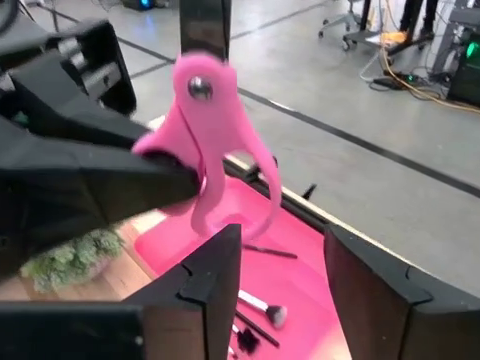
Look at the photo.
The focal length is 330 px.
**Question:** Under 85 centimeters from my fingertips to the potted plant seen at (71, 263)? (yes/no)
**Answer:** yes

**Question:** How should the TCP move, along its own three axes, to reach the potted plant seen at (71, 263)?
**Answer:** 23.4 centimeters to the left; 17.6 centimeters down; 24.0 centimeters forward

